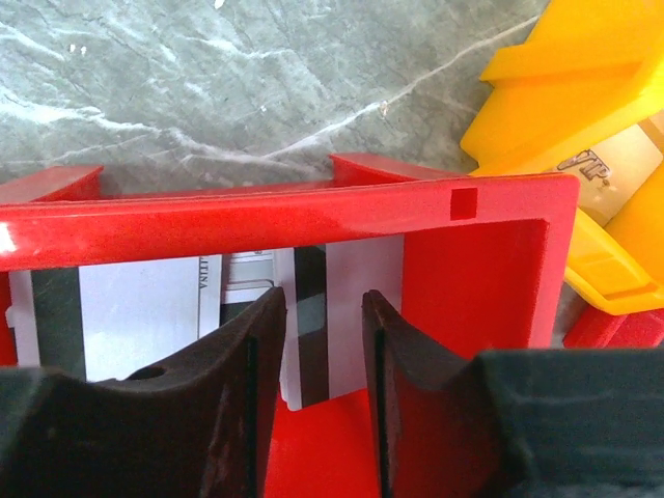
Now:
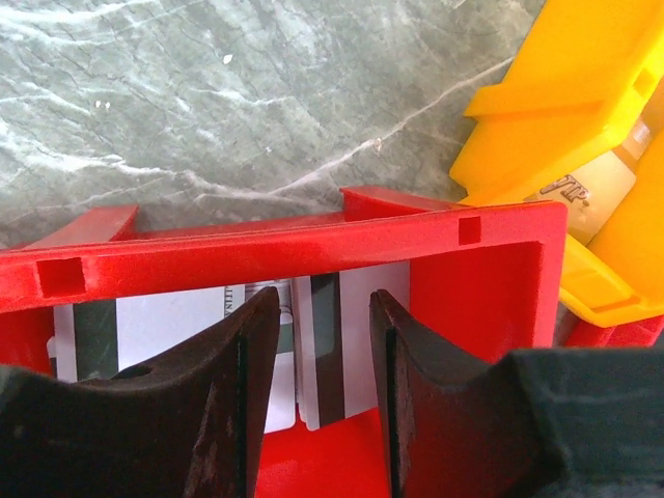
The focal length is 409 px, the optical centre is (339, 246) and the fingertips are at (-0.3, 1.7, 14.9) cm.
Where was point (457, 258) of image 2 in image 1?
[450, 235]
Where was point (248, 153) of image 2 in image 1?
[240, 111]
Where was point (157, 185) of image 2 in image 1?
[139, 142]
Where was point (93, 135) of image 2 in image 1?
[68, 83]
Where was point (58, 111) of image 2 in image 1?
[27, 54]
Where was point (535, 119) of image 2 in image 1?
[559, 84]
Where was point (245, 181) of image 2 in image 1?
[237, 142]
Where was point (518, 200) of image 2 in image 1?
[524, 173]
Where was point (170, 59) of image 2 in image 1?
[154, 1]
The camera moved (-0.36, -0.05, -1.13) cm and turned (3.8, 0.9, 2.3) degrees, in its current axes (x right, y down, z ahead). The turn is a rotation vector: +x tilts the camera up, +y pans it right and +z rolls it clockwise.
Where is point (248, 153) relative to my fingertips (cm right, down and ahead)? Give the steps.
In image 1: (240, 111)
Lens distortion: small
Corrected for the turn = (240, 111) rotated by (-3.8, -0.9, -2.3) degrees = (230, 144)
Disparity in x = 230 - 248 = -18 px
Pixels from centre = 230 - 339 = -109 px
Depth = (focal length × move right - pixels from centre × move ahead) / disparity = (409 × (-0.36) - (-109) × (-1.13)) / (-18) = (-147.24 - 123.17) / (-18) = -270.41 / (-18) = 15.0 cm
Right of the camera = (x - centre x) × depth / focal length = (248 - 339) × 15.0 / 409 = -3.3 cm
Down from the camera = (y - centre y) × depth / focal length = (153 - 246) × 15.0 / 409 = -3.4 cm
From the fingertips = (right, down, depth) - fingertips = (-3.3, -3.4, 15.0) - (-0.3, 1.7, 14.9) = (-3.0, -5.1, 0.1) cm
Would closing now pinch that exact spot? no
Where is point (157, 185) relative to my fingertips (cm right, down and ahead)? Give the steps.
In image 1: (139, 142)
Lens distortion: small
Corrected for the turn = (139, 142) rotated by (-3.8, -0.9, -2.3) degrees = (130, 178)
Disparity in x = 130 - 157 = -27 px
Pixels from centre = 130 - 339 = -209 px
Depth = (focal length × move right - pixels from centre × move ahead) / disparity = (409 × (-0.36) - (-209) × (-1.13)) / (-27) = (-147.24 - 236.17) / (-27) = -383.41 / (-27) = 14.2 cm
Right of the camera = (x - centre x) × depth / focal length = (157 - 339) × 14.2 / 409 = -6.3 cm
Down from the camera = (y - centre y) × depth / focal length = (185 - 246) × 14.2 / 409 = -2.1 cm
From the fingertips = (right, down, depth) - fingertips = (-6.3, -2.1, 14.2) - (-0.3, 1.7, 14.9) = (-6.0, -3.8, -0.7) cm
Would closing now pinch that exact spot? no
